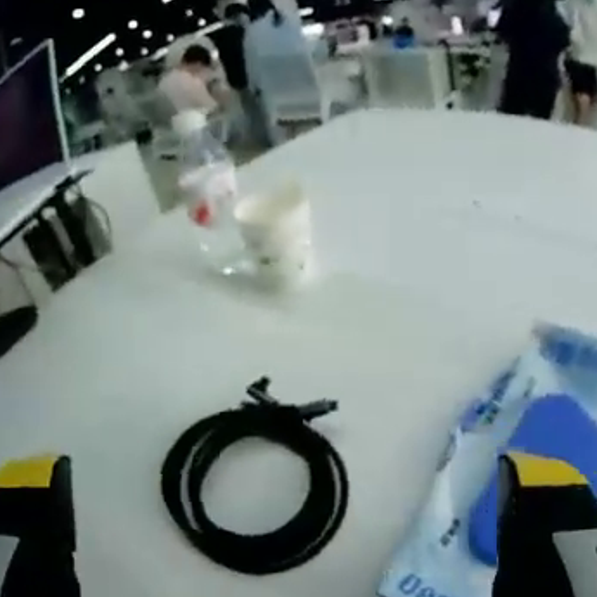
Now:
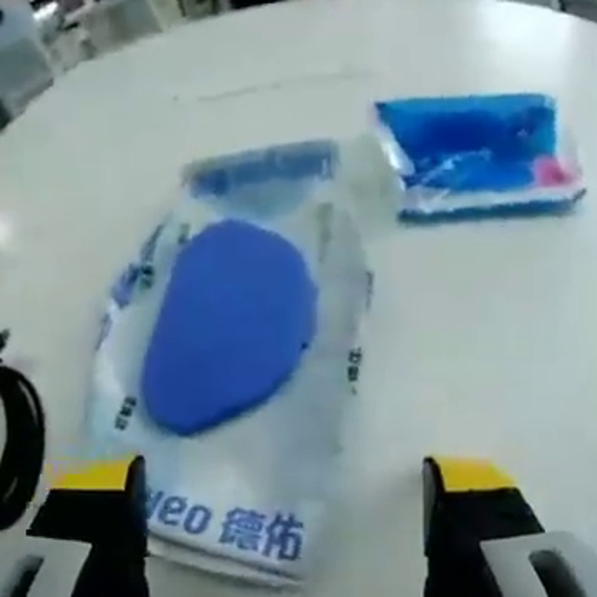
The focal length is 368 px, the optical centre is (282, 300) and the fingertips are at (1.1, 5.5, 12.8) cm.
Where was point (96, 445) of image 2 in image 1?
[415, 550]
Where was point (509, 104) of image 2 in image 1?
out of view
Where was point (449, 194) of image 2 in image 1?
out of view
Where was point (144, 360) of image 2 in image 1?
[479, 494]
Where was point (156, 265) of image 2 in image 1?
[503, 408]
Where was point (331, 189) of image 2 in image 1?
out of view
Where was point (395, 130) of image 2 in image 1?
out of view
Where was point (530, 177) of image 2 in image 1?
out of view
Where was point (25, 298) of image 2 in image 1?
[326, 352]
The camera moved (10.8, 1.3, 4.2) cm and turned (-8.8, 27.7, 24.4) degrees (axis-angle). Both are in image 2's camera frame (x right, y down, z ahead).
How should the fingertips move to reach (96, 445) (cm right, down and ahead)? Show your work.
Same point in image 1: (415, 550)
Lens distortion: too large to triangulate
Depth by eye: about 13.5 cm
Right of the camera: about -8.0 cm
Down from the camera: about 6.2 cm
From the fingertips = (right, down, depth) - fingertips = (-8.0, 6.2, 13.5) - (1.1, 5.5, 12.8) = (-9.1, 0.7, 0.7) cm
Is that point where the fingertips would close? no
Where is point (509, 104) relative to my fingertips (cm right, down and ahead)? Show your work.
Same point in image 1: out of view, so can't triangulate
Depth by eye: about 16.6 cm
Right of the camera: about 13.6 cm
Down from the camera: about -11.8 cm
From the fingertips = (right, down, depth) - fingertips = (13.6, -11.8, 16.6) - (1.1, 5.5, 12.8) = (12.5, -17.3, 3.8) cm
Is that point where the fingertips would close? no
